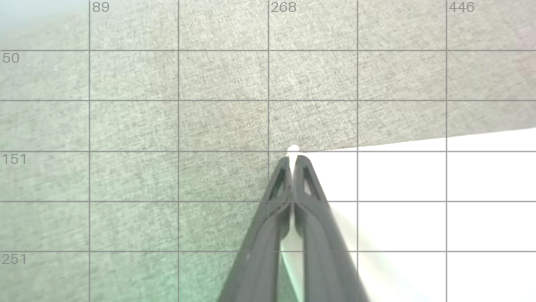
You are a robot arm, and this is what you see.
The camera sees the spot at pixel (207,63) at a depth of 9.7 centimetres.
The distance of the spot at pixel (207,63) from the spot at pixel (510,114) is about 12.2 centimetres.
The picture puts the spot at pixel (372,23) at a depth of 10.0 centimetres.
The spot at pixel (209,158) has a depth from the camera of 8.7 centimetres.
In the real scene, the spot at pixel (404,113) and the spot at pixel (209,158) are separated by 7.3 centimetres, point to point.
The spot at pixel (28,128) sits 9.2 centimetres from the camera.
